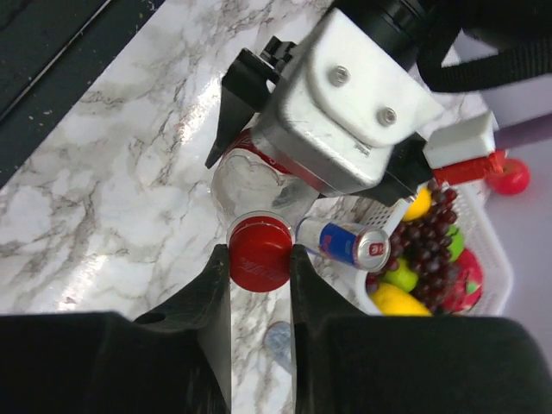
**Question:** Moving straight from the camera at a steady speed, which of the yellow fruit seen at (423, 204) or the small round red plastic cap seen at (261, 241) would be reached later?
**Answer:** The yellow fruit

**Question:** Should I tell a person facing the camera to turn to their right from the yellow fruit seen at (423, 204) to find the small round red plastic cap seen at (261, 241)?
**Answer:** Yes

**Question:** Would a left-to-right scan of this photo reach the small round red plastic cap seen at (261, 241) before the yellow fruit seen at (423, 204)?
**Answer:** Yes

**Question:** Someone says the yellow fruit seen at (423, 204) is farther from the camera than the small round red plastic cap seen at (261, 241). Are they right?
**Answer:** Yes

